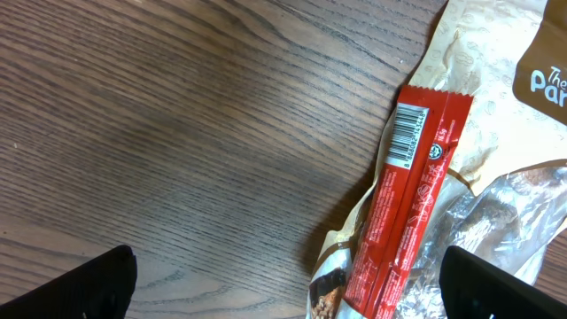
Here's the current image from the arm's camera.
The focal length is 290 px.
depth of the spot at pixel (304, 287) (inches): 7
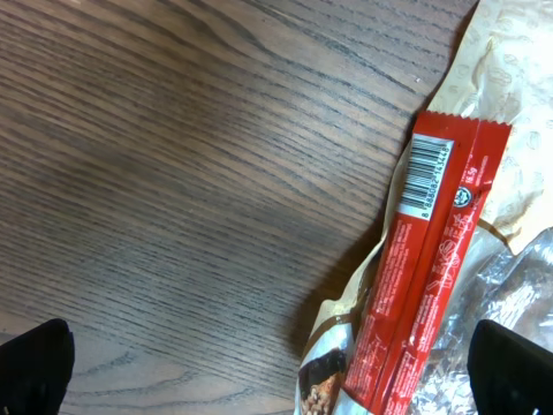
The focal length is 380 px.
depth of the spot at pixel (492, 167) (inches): 6
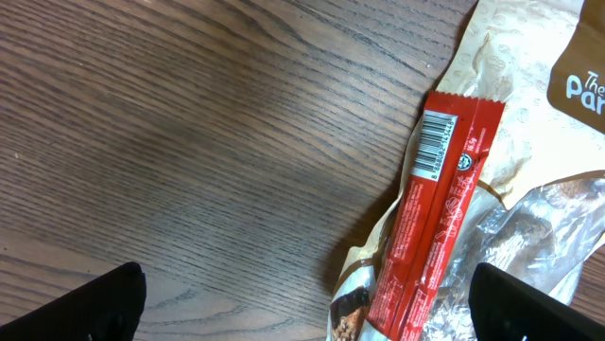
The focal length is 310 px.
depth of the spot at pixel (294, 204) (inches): 7
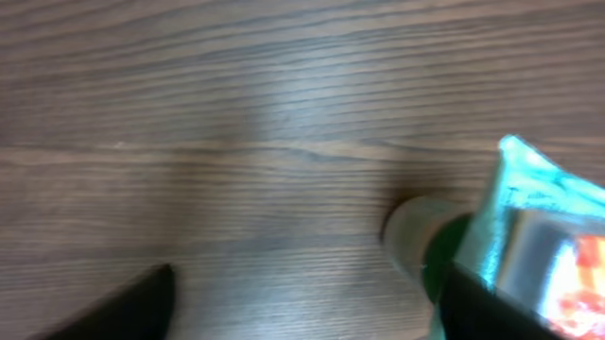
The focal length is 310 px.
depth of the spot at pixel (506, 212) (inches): 5
